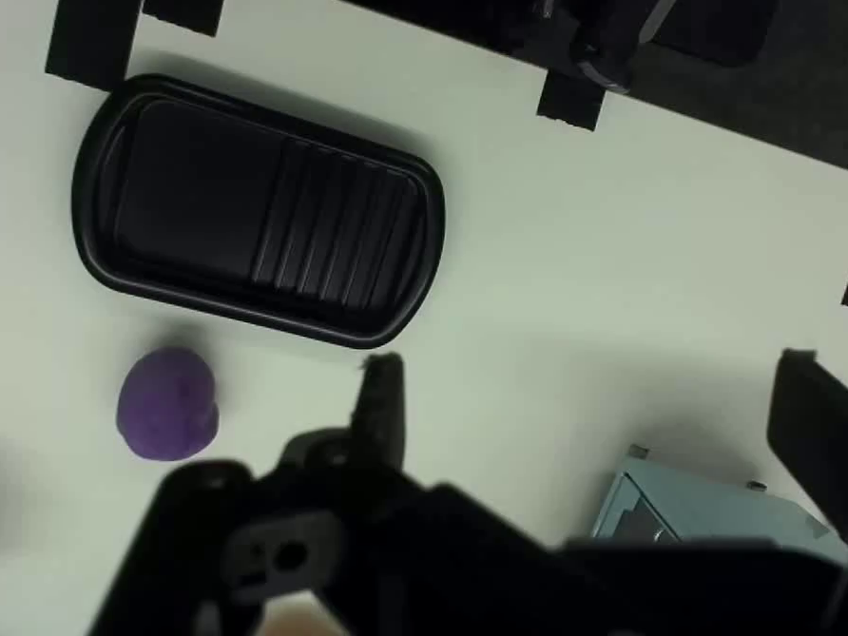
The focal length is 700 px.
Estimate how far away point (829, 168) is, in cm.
59.1
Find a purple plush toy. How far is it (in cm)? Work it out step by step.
Location: (166, 399)
Edge pixels: (167, 348), (167, 460)
Size in pixels = 460 - 348 = 112 px
Physical size: about 7.9 cm
Distance = focal length * physical size / size in pixels = 700 * 7.9 / 112 = 49.4 cm
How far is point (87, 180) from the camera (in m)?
0.470
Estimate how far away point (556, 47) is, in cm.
52.6
